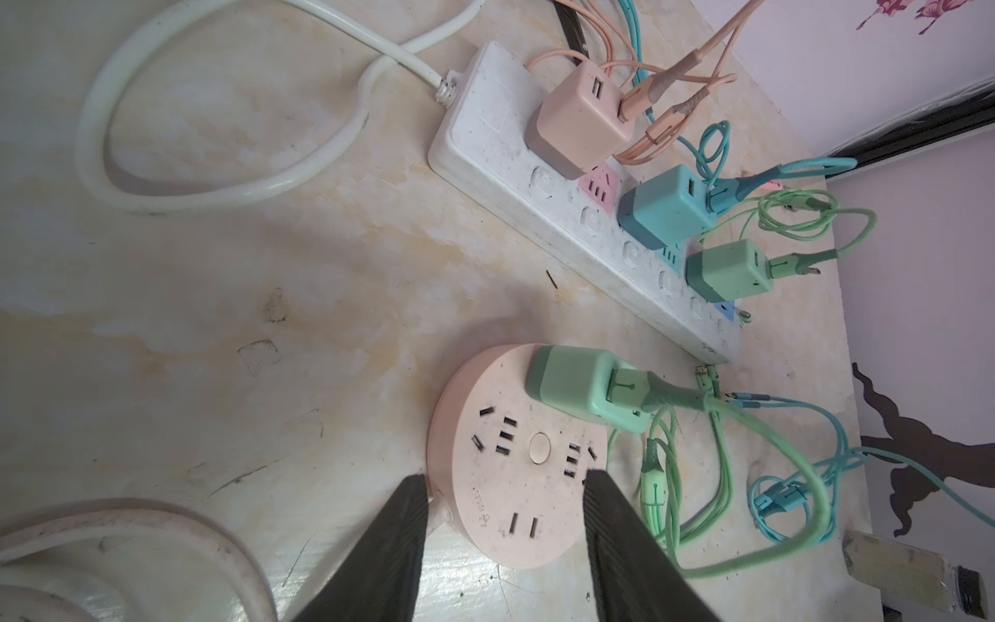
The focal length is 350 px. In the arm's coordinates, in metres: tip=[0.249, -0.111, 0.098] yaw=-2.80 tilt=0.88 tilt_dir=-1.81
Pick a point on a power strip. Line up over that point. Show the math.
Power strip: at (487, 115)
Spot straight below the gripper: (400, 447)
Error right in the image ≈ 0.026 m
Error up in the image ≈ 0.160 m
Image right, in the arm's axes = (cos(yaw), sin(yaw)) = (cos(-2.80), sin(-2.80)) = (-0.942, -0.335)
Image up, in the arm's axes = (-sin(yaw), cos(yaw)) = (0.335, -0.942)
Move = error right × image right + error up × image up = 0.026 × (-0.942, -0.335) + 0.160 × (0.335, -0.942) = (0.029, -0.159) m
Goal = tip + move = (0.249, -0.111) + (0.029, -0.159) = (0.278, -0.270) m
Distance to move = √(0.029² + (-0.159)²) = 0.162 m
Lined up to begin with (within 0.02 m)? 0.162 ≥ 0.02, so no
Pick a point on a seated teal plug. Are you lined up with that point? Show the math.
Seated teal plug: at (665, 207)
Spot straight below the gripper: (400, 447)
Error right in the image ≈ 0.134 m
Error up in the image ≈ 0.125 m
Image right, in the arm's axes = (cos(yaw), sin(yaw)) = (cos(-2.80), sin(-2.80)) = (-0.942, -0.335)
Image up, in the arm's axes = (-sin(yaw), cos(yaw)) = (0.335, -0.942)
Move = error right × image right + error up × image up = 0.134 × (-0.942, -0.335) + 0.125 × (0.335, -0.942) = (-0.084, -0.163) m
Goal = tip + move = (0.249, -0.111) + (-0.084, -0.163) = (0.165, -0.274) m
Distance to move = √((-0.084)² + (-0.163)²) = 0.183 m
Lined up (within 0.02 m)? 0.183 ≥ 0.02, so no
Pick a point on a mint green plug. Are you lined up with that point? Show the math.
Mint green plug: at (726, 272)
Spot straight below the gripper: (400, 447)
Error right in the image ≈ 0.213 m
Error up in the image ≈ 0.100 m
Image right, in the arm's axes = (cos(yaw), sin(yaw)) = (cos(-2.80), sin(-2.80)) = (-0.942, -0.335)
Image up, in the arm's axes = (-sin(yaw), cos(yaw)) = (0.335, -0.942)
Move = error right × image right + error up × image up = 0.213 × (-0.942, -0.335) + 0.100 × (0.335, -0.942) = (-0.167, -0.166) m
Goal = tip + move = (0.249, -0.111) + (-0.167, -0.166) = (0.082, -0.277) m
Distance to move = √((-0.167)² + (-0.166)²) = 0.235 m
Lined up (within 0.02 m)? 0.235 ≥ 0.02, so no
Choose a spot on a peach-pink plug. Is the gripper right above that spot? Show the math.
Peach-pink plug: at (584, 121)
Spot straight below the gripper: (400, 447)
Error right in the image ≈ 0.061 m
Error up in the image ≈ 0.147 m
Image right, in the arm's axes = (cos(yaw), sin(yaw)) = (cos(-2.80), sin(-2.80)) = (-0.942, -0.335)
Image up, in the arm's axes = (-sin(yaw), cos(yaw)) = (0.335, -0.942)
Move = error right × image right + error up × image up = 0.061 × (-0.942, -0.335) + 0.147 × (0.335, -0.942) = (-0.008, -0.159) m
Goal = tip + move = (0.249, -0.111) + (-0.008, -0.159) = (0.241, -0.270) m
Distance to move = √((-0.008)² + (-0.159)²) = 0.159 m
Lined up (within 0.02 m)? 0.159 ≥ 0.02, so no
